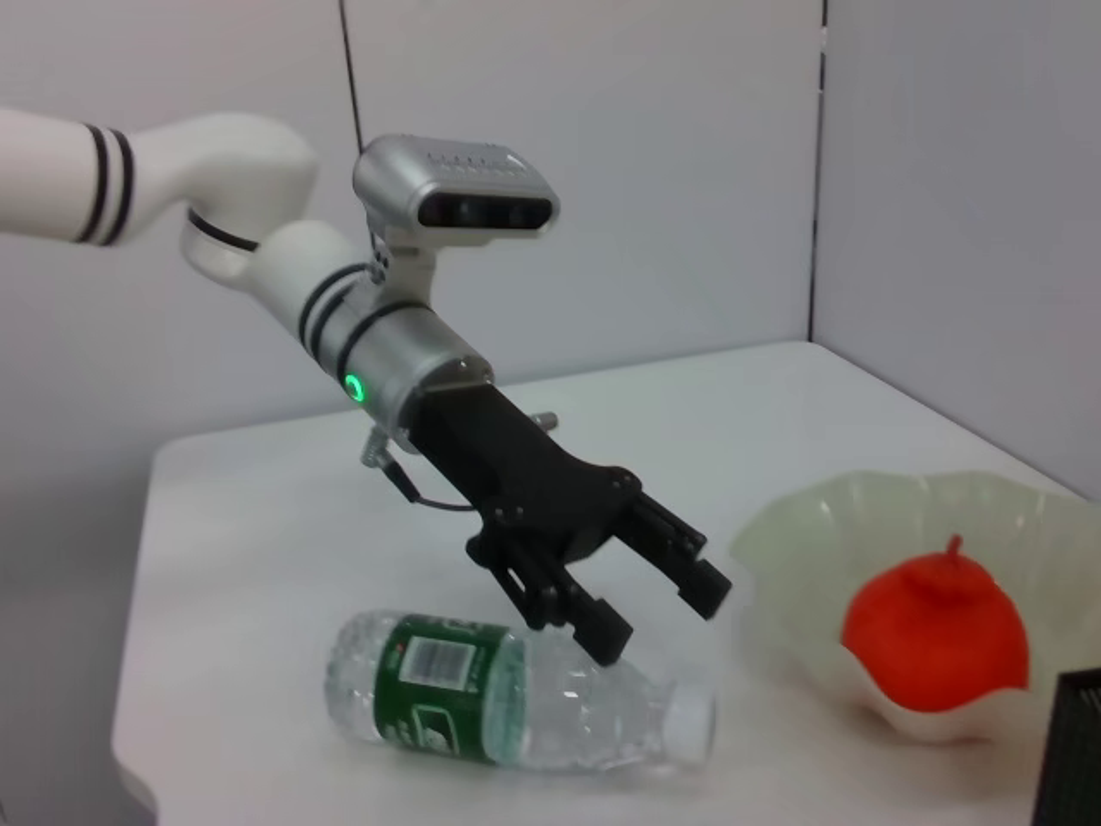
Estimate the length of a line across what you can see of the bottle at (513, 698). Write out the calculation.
Real size ~ 18.0 cm
Endpoints: (327, 669), (713, 729)
Size in the image = sqrt((713 - 327)**2 + (729 - 669)**2) = 391 px
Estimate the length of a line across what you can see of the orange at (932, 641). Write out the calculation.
Real size ~ 7.4 cm
Endpoints: (869, 674), (1013, 600)
Size in the image = sqrt((1013 - 869)**2 + (674 - 600)**2) = 162 px
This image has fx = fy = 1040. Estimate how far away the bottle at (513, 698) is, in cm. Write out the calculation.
Depth = focal length * real size / size in the image = 1040 * 18.0 / 391 = 47.9 cm
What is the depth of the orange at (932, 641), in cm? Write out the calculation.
Depth = focal length * real size / size in the image = 1040 * 7.4 / 162 = 47.5 cm
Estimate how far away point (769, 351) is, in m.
0.98
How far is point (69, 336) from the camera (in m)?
0.83
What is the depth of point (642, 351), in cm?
96.9
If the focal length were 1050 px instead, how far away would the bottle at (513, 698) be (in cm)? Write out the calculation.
Depth = focal length * real size / size in the image = 1050 * 18.0 / 391 = 48.3 cm
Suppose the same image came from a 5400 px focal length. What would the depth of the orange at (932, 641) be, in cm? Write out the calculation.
Depth = focal length * real size / size in the image = 5400 * 7.4 / 162 = 246.7 cm
